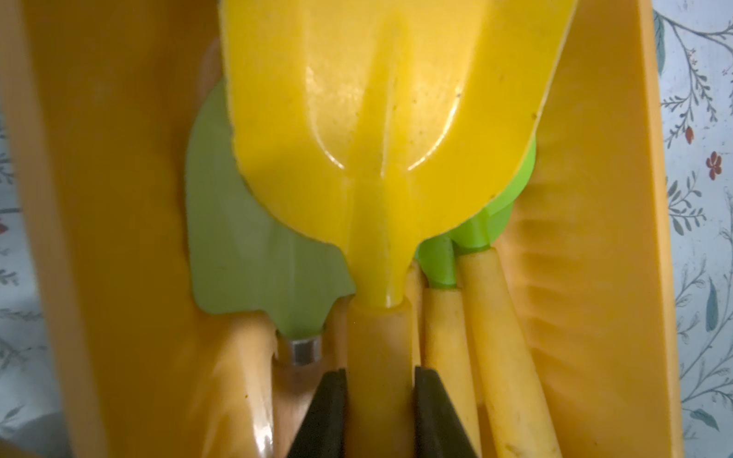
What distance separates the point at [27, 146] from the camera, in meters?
Roughly 0.056 m.
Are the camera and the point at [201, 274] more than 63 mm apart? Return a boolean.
True
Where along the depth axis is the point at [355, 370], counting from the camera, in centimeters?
Roughly 7.7 cm.
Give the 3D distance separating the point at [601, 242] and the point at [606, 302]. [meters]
Roughly 0.022 m.
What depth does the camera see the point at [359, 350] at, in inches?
Roughly 3.0 in.
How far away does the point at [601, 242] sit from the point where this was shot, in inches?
Roughly 4.5 in.
